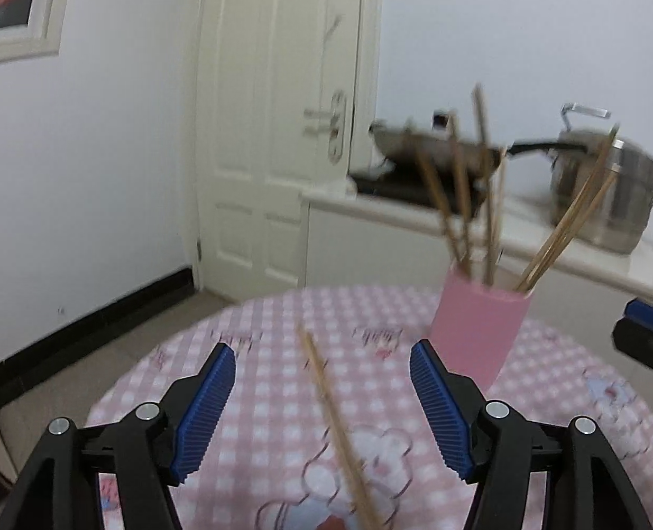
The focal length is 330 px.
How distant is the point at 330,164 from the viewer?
3.705ft

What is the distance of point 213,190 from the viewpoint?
146.2cm

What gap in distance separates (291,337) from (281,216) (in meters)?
1.033

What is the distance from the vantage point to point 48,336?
3.367 feet

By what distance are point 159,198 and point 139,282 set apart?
0.431 metres

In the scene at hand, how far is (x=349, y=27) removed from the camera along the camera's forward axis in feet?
2.956

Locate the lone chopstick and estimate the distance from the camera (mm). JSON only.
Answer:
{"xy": [347, 458], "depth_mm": 208}

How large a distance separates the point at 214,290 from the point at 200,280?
0.108 meters

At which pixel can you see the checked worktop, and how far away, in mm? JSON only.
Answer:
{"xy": [267, 317], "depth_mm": 367}

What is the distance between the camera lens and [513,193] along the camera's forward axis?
870 mm

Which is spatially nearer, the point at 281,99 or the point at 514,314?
the point at 514,314

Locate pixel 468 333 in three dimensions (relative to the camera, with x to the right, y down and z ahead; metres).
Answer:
(0.121, 0.058, 0.257)

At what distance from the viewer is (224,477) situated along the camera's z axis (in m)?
0.182

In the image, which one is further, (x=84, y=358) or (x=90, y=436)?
(x=84, y=358)

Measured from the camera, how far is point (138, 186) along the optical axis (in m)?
1.317

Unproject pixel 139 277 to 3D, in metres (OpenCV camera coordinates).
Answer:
(-0.938, 0.062, 1.455)

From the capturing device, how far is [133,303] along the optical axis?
1.441 metres

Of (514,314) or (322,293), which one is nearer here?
(514,314)

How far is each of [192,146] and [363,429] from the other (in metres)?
1.537
